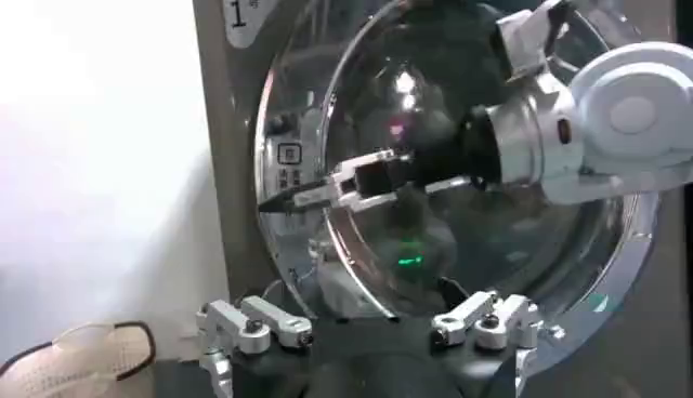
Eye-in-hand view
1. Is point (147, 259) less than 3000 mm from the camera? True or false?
True.
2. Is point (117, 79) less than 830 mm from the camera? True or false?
False.
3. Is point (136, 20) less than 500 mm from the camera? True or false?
False.
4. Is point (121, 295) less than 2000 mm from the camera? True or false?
True.
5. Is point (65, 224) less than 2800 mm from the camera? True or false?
True.
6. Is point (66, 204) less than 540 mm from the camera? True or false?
False.
